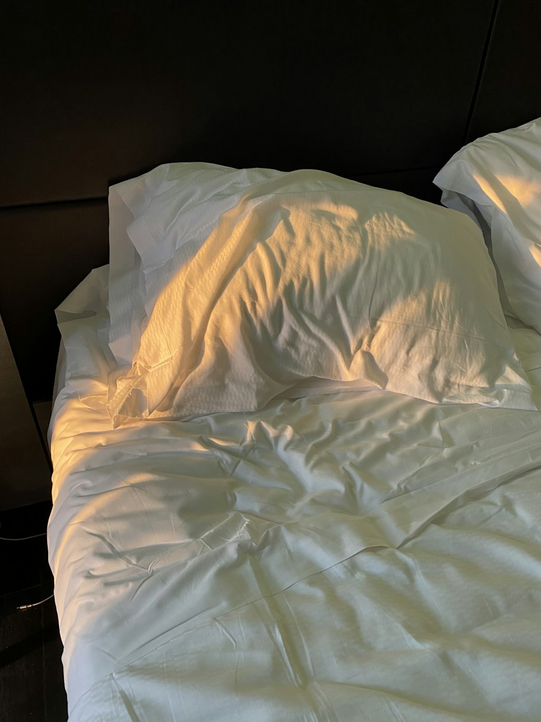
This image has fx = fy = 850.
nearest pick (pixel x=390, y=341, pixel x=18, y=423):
pixel x=390, y=341
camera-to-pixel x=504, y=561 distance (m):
1.2
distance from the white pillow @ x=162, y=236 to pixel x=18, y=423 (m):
0.5
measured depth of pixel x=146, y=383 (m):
1.3
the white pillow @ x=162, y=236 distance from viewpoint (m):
1.4
